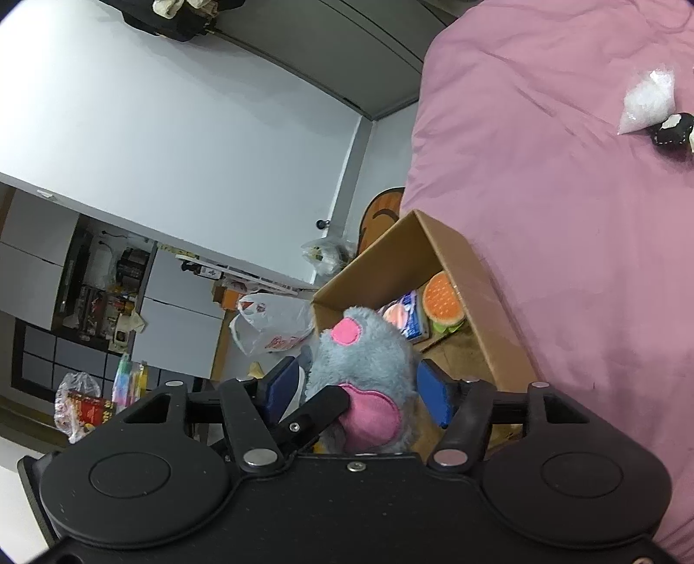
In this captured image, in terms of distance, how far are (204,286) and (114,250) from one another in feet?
2.918

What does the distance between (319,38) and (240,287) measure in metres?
1.342

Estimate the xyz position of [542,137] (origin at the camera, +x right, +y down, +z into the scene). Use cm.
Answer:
(18.8, -15.1, 26.4)

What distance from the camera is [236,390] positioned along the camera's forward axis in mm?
87

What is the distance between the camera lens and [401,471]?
0.054 m

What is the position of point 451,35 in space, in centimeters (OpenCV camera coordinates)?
(15.9, -42.2, 40.6)

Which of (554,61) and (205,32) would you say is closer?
(554,61)

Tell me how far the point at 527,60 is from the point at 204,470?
0.456 meters

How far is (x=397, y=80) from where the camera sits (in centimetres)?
118.5

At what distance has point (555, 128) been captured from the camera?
0.252 metres

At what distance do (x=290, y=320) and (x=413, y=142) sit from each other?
0.974m

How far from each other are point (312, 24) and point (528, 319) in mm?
1285

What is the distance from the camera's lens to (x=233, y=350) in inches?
84.49

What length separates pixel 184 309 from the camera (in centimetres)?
206.4

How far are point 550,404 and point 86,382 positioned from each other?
819 mm

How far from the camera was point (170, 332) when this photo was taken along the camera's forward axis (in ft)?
6.565

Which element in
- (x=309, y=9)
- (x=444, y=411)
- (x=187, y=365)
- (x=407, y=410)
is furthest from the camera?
(x=187, y=365)

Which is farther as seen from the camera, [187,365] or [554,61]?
[187,365]

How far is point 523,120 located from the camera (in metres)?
0.286

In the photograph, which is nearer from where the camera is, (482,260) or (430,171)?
(482,260)

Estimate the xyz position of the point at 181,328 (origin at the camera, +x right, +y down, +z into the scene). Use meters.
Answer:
(-1.233, 0.290, 2.052)

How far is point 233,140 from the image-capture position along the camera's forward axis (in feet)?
3.666

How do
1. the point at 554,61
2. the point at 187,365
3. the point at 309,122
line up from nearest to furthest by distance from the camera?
1. the point at 554,61
2. the point at 309,122
3. the point at 187,365
